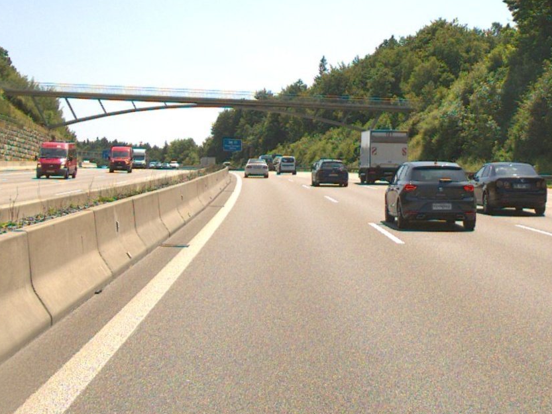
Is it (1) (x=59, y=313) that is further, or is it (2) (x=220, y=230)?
(2) (x=220, y=230)

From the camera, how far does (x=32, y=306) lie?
30.2ft

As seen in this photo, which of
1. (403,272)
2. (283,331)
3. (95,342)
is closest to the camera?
(95,342)

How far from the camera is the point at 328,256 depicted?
16.6 m

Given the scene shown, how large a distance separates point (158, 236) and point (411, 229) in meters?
6.11

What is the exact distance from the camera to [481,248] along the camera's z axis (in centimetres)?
1816

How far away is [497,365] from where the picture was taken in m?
7.93

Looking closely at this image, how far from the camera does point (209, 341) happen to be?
901cm

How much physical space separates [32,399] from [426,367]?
2885 mm

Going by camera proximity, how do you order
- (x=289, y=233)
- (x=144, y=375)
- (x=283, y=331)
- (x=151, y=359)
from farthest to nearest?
(x=289, y=233) → (x=283, y=331) → (x=151, y=359) → (x=144, y=375)

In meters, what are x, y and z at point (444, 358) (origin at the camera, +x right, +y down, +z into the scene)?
(1.28, 1.10, 8.16)

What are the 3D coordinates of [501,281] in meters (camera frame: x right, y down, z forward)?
(2.84, 0.89, 13.47)

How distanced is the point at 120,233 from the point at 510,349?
292 inches

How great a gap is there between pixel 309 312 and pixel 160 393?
3799 millimetres

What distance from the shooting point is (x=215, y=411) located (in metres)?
6.52

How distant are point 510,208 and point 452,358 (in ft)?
72.1

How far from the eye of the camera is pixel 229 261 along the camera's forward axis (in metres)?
15.8

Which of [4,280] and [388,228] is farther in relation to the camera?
[388,228]

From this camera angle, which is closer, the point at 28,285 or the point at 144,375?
the point at 144,375

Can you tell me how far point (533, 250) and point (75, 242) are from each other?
9257 millimetres

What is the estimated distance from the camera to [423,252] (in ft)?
57.1

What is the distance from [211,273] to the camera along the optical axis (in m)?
14.1

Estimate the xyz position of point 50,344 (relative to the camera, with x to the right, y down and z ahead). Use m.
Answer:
(-1.82, 1.05, 8.77)
